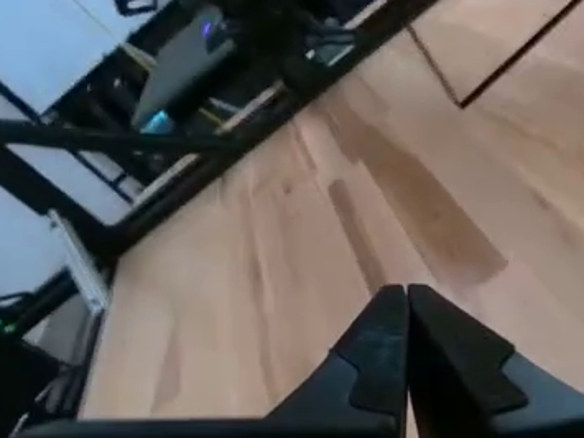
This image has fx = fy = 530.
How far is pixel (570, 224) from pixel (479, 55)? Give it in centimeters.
Measured in 3D, the distance from pixel (570, 224) to pixel (479, 55) is 26.7cm.
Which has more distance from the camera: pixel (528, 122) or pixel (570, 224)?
From the camera's viewpoint, the farther of pixel (570, 224) and pixel (528, 122) is pixel (528, 122).
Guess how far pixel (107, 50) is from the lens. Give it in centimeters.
Along the camera's viewing axis, pixel (107, 50) is 244.6cm out.
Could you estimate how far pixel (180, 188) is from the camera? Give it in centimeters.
Along the camera's viewing axis, pixel (180, 188) is 76.7cm out.
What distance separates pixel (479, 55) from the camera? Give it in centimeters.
The depth at pixel (479, 55) is 50.5cm.
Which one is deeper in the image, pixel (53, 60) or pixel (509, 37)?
Between pixel (509, 37) and pixel (53, 60), the greater distance from the camera belongs to pixel (53, 60).
